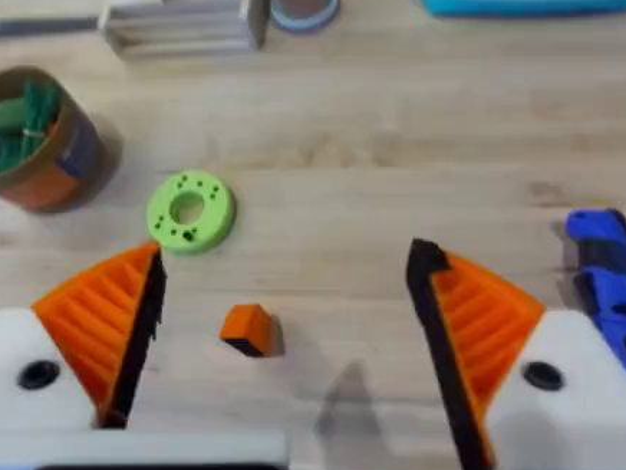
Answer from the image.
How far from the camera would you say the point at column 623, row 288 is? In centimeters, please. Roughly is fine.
Its depth is about 41 centimeters.
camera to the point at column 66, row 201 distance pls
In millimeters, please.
About 551 millimeters.
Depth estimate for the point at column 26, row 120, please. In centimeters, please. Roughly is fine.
Approximately 49 centimeters.
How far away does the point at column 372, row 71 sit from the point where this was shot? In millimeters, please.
Around 571 millimeters.
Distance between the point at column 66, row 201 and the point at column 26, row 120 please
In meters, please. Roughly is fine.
Estimated: 0.10 meters.
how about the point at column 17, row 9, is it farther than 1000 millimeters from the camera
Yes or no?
no
